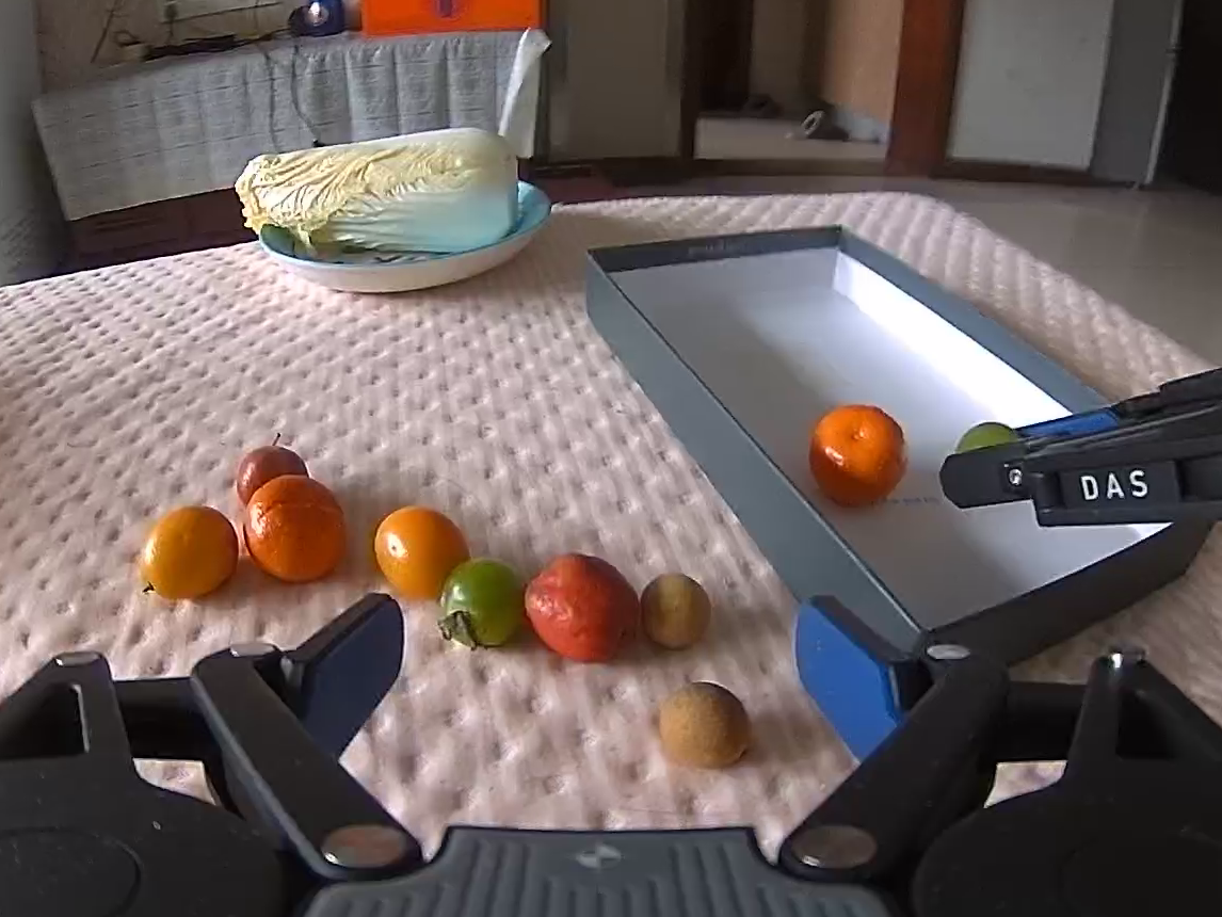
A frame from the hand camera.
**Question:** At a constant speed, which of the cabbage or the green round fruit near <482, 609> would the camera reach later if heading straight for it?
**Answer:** the cabbage

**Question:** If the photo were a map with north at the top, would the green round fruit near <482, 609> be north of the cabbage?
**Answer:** no

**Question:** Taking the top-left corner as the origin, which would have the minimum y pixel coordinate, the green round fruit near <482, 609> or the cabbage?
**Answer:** the cabbage

